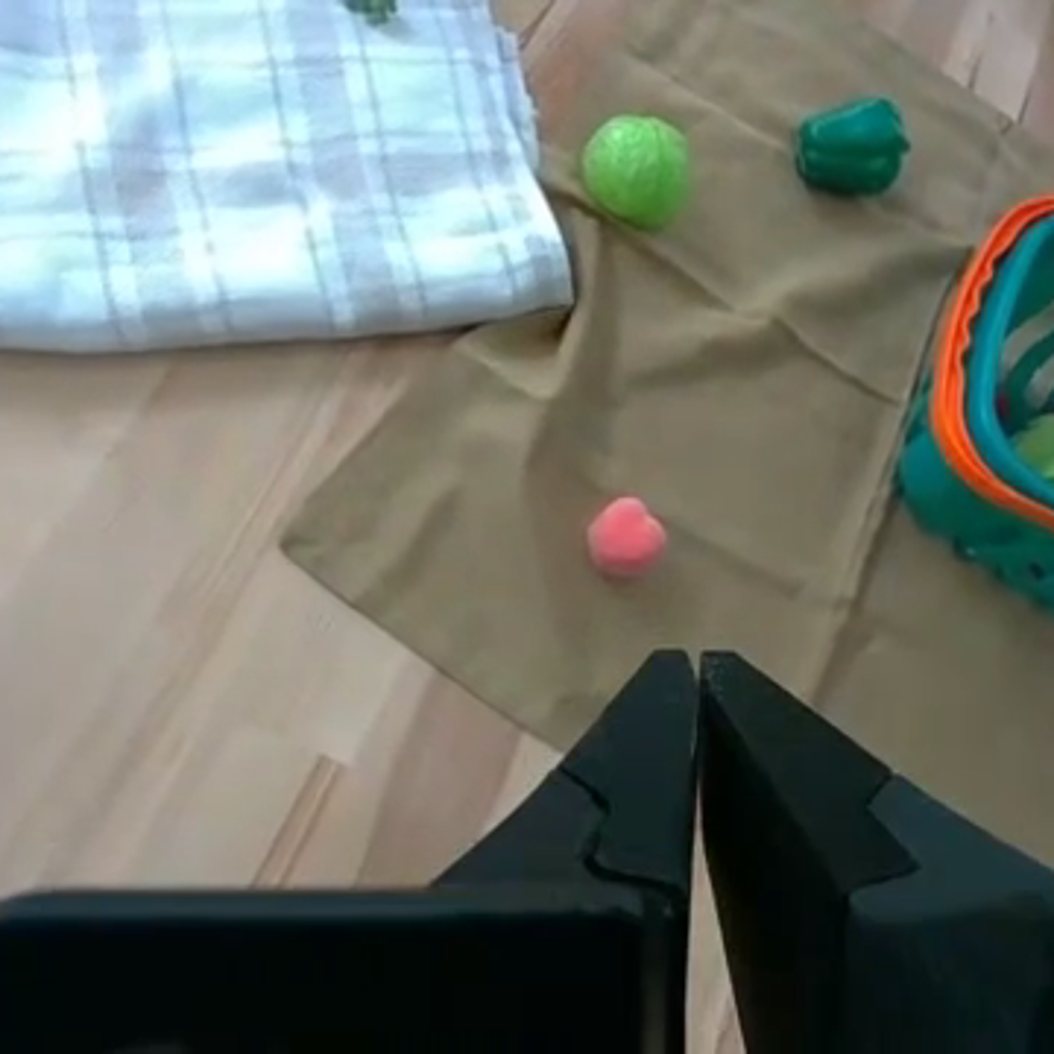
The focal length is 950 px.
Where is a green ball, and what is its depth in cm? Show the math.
Location: (633, 162)
Endpoints: (635, 115), (635, 223)
Span in pixels = 223 - 115 = 108 px
Physical span: about 4.8 cm
Distance = focal length * physical span / span in pixels = 950 * 4.8 / 108 = 42.2 cm
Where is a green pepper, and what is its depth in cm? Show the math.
Location: (847, 141)
Endpoints: (797, 167), (904, 135)
Span in pixels = sqrt((904 - 797)^2 + (167 - 135)^2) = 112 px
Physical span: about 5.4 cm
Distance = focal length * physical span / span in pixels = 950 * 5.4 / 112 = 45.8 cm
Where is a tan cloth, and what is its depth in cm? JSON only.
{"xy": [707, 396], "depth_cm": 44.9}
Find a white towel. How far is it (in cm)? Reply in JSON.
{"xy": [191, 174], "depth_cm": 37.7}
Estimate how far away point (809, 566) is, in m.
0.442
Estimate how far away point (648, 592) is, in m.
0.412
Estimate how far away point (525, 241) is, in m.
0.404
